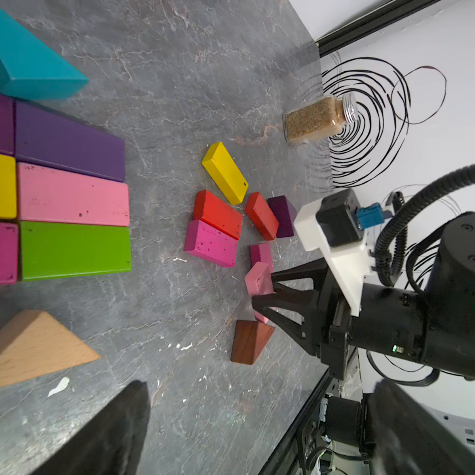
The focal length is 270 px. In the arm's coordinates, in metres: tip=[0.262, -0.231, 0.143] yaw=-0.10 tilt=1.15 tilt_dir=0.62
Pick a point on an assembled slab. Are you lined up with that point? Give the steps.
Assembled slab: at (4, 185)
Where the gripper would land if lowered straight down: (97, 355)
Gap right in the picture ~ -0.045 m
Gap up in the picture ~ 0.082 m
Picture right, in the arm's axes = (cos(yaw), sin(yaw)) = (cos(-0.10), sin(-0.10)) = (0.995, -0.100)
Picture up, in the arm's axes = (-sin(yaw), cos(yaw)) = (0.100, 0.995)
Move = gap right * picture right + gap up * picture up = -0.045 * (0.995, -0.100) + 0.082 * (0.100, 0.995) = (-0.037, 0.086) m
Target = tip + move = (0.262, -0.231) + (-0.037, 0.086) = (0.225, -0.145) m
Distance to move = sqrt((-0.037)**2 + 0.086**2) = 0.094 m
Lined up (within 0.02 m)? 0.094 >= 0.02, so no
